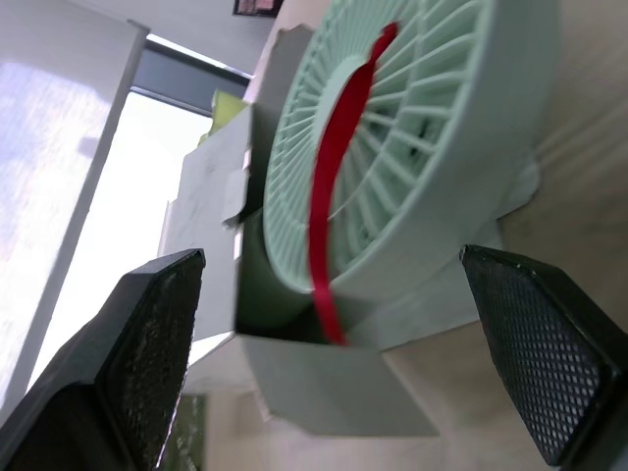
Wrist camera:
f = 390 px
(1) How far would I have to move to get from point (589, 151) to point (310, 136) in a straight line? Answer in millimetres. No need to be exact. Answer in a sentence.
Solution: In the real scene, point (589, 151) and point (310, 136) are separated by 105 mm, point to point.
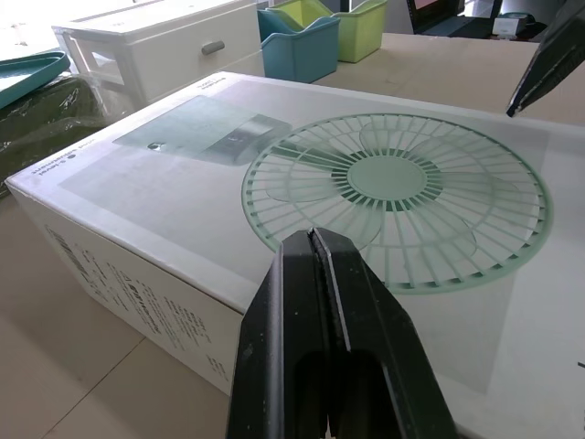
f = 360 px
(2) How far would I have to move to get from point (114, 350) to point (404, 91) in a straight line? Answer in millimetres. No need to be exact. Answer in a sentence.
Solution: In the real scene, point (114, 350) and point (404, 91) are separated by 379 mm, point to point.
